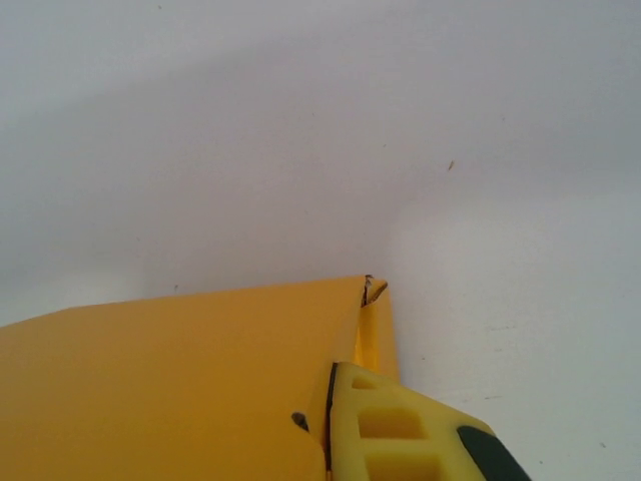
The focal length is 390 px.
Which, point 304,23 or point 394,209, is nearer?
point 394,209

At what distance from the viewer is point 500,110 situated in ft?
0.68

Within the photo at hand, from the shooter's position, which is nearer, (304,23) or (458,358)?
(458,358)

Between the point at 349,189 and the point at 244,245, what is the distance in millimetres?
69

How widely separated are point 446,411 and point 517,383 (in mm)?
144

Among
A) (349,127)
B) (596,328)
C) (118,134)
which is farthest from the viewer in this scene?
(118,134)

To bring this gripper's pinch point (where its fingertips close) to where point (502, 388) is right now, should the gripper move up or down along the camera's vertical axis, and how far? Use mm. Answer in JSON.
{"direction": "down", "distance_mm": 37}

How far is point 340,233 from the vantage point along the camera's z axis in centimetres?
21.8

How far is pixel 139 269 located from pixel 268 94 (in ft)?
0.44

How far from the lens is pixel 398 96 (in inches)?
8.67

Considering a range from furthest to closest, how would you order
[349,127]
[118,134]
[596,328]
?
[118,134] > [349,127] > [596,328]

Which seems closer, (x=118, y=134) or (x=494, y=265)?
(x=494, y=265)

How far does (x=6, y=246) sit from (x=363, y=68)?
271 millimetres

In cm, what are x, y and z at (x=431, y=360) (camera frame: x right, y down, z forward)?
(5.5, 6.1, 19.8)

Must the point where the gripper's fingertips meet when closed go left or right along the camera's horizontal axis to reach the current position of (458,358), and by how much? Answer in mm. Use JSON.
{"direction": "right", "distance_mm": 67}

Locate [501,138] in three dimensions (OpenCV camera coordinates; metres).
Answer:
(0.094, -0.053, 0.204)

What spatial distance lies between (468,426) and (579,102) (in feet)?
0.65

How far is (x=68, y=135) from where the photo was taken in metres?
0.27

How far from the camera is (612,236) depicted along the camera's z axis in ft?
0.61

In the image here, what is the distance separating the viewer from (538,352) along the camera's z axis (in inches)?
7.37

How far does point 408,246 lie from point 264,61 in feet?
0.47

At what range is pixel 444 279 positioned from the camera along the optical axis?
0.662ft

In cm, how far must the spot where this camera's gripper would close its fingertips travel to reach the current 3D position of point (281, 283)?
13.1

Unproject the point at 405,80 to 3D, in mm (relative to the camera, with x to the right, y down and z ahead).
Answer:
(47, -90, 220)

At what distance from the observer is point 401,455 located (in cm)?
5.9

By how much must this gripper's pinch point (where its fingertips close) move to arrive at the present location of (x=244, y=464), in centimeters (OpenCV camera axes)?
(-1.3, -0.1, -3.4)

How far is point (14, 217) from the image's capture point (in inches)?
10.80
